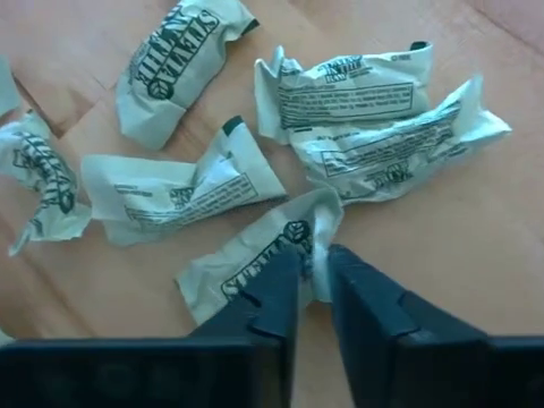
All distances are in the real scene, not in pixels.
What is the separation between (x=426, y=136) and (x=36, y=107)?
0.13 m

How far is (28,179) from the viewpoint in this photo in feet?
0.39

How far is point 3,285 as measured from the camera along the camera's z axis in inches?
4.98

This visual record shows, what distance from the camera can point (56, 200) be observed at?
0.386ft

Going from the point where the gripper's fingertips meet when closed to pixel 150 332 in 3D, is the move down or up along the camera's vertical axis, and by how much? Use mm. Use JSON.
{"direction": "down", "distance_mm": 22}

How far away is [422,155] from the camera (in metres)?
0.10

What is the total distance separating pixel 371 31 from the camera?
0.366ft

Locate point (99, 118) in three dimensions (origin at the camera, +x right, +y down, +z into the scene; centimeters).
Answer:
(-5.8, -2.9, 12.5)

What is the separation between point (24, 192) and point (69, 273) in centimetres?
3.3

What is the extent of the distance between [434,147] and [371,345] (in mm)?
55

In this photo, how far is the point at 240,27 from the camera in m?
0.11

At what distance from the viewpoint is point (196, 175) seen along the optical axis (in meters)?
0.11

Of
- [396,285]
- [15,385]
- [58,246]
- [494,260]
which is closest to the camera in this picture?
[15,385]

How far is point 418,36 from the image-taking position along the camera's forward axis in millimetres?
109

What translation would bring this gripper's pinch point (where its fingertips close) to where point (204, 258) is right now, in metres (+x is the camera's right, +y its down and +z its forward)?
(-0.035, -0.001, 0.006)

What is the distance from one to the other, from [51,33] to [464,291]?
0.16 meters

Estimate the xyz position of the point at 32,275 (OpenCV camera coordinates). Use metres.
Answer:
(-0.080, 0.024, 0.125)

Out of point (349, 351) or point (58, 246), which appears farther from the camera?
point (58, 246)

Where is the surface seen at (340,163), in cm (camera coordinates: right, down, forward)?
(1.9, -1.1, 9.9)

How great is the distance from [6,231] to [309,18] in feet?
0.40

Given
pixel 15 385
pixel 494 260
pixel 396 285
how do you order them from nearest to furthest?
pixel 15 385 → pixel 396 285 → pixel 494 260

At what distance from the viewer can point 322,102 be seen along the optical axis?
4.00 inches

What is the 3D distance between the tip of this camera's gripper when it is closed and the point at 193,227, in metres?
0.04

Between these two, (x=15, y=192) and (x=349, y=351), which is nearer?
(x=349, y=351)

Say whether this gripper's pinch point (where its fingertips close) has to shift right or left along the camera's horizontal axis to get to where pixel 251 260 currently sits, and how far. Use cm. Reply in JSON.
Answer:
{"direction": "left", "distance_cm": 2.1}
